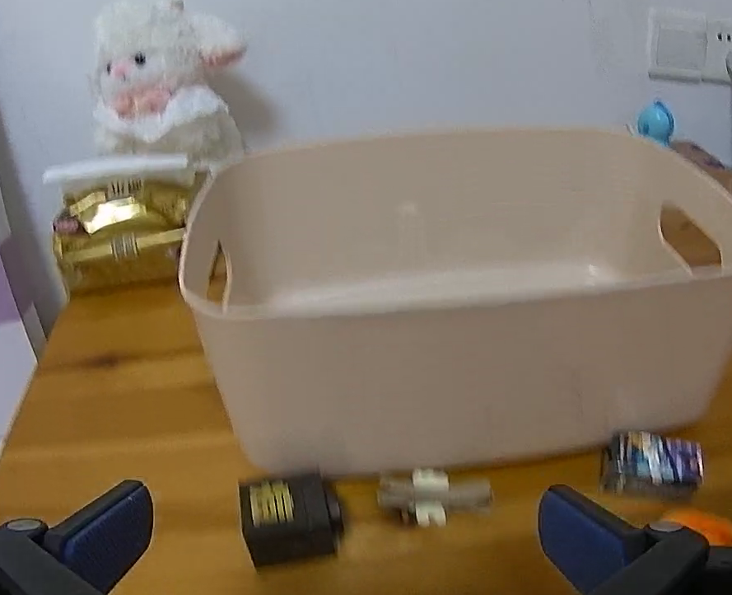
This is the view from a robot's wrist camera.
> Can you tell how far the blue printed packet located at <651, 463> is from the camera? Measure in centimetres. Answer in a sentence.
Along the camera's viewing axis, the blue printed packet located at <651, 463> is 27.7 cm out.
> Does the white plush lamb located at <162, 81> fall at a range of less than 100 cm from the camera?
Yes.
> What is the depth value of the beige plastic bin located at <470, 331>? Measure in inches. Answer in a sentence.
In camera coordinates, the beige plastic bin located at <470, 331> has a depth of 9.6 in.
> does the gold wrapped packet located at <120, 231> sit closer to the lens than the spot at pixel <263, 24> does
Yes.
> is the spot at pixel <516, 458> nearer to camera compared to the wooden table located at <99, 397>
Yes.
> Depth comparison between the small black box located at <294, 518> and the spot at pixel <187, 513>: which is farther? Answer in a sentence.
Between the small black box located at <294, 518> and the spot at pixel <187, 513>, the one lying at greater depth is the spot at pixel <187, 513>.
